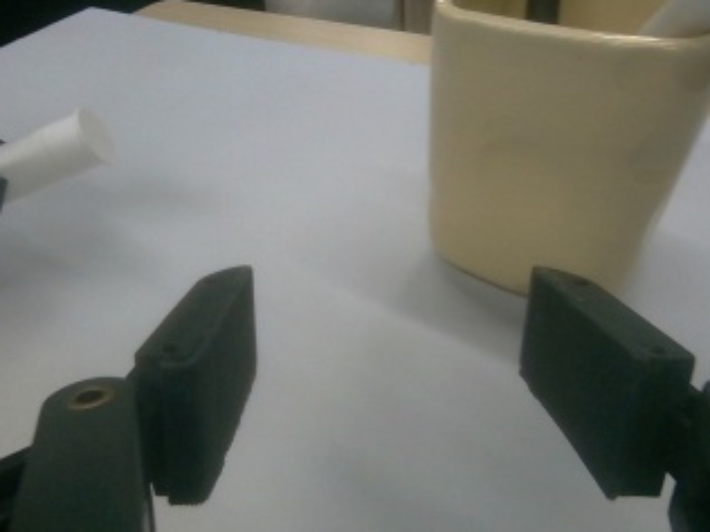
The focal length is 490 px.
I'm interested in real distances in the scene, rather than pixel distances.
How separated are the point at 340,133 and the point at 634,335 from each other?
263mm

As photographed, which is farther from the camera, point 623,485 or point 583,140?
point 583,140

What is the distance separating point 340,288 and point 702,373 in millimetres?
145

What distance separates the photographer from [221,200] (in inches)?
10.83

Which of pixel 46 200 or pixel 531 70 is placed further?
pixel 46 200

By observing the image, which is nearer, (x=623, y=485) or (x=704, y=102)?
(x=623, y=485)

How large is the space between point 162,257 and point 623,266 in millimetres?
208

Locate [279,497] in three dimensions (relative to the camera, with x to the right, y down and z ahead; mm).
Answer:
(-25, 78, 162)

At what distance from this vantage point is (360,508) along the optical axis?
0.520ft

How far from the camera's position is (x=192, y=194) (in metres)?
0.28

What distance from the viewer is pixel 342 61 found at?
384mm

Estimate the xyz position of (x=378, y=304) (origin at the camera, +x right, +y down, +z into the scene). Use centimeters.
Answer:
(1.0, 1.7, 21.6)

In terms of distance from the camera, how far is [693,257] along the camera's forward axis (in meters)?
0.22

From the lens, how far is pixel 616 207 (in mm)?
155

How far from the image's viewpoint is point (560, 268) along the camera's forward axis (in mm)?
184

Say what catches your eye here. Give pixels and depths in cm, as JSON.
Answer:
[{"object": "cup", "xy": [569, 144], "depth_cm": 14.6}, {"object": "glue stick", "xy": [41, 156], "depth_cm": 21.3}]

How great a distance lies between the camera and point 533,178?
16.1cm

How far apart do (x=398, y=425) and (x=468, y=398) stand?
2.8cm
